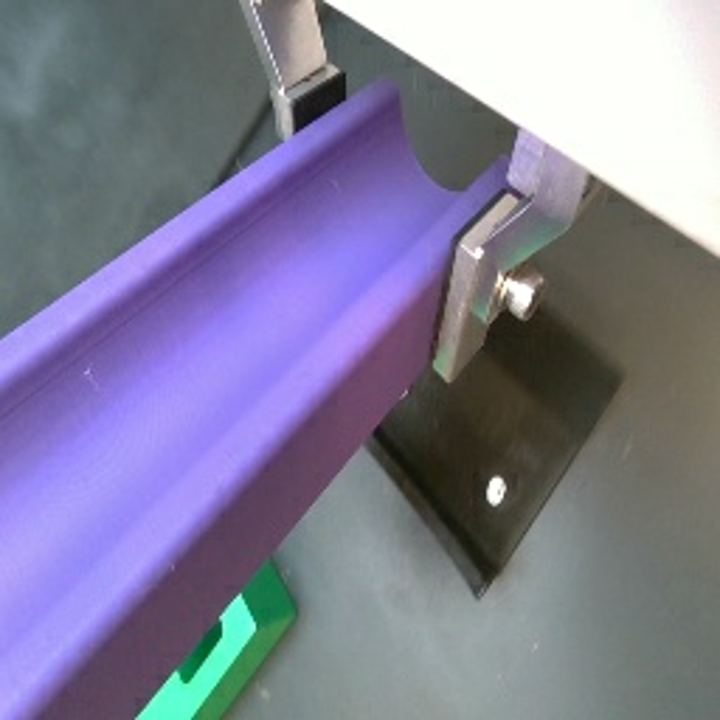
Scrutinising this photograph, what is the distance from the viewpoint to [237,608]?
258 mm

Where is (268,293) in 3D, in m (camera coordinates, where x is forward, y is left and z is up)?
(0.130, 0.024, 0.015)

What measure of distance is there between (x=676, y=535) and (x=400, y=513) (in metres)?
0.15

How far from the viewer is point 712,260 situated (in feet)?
0.80

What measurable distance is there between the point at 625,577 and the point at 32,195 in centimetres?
46.7

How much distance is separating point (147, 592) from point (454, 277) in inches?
3.49

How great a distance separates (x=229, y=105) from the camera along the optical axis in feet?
1.25

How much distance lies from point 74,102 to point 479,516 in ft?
1.26

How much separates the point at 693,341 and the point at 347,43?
12.01 inches

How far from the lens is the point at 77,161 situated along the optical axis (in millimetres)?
360

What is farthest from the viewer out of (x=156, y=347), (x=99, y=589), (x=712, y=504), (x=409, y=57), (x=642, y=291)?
(x=409, y=57)

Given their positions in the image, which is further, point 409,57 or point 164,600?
point 409,57

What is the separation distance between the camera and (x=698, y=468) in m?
0.23

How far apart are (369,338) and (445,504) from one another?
0.18 meters

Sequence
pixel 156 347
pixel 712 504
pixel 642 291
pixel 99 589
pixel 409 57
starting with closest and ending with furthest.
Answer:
pixel 99 589 → pixel 156 347 → pixel 712 504 → pixel 642 291 → pixel 409 57

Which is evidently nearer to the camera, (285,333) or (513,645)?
(285,333)

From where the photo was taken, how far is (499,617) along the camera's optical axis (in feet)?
0.82

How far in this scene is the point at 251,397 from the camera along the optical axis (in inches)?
4.59

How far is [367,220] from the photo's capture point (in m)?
0.15

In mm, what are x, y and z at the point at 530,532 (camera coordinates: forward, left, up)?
(252, -103, -73)

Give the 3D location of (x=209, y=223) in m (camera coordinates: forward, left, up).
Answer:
(0.123, 0.040, 0.029)

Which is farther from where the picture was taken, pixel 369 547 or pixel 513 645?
pixel 369 547

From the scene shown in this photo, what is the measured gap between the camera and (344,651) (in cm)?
28.0
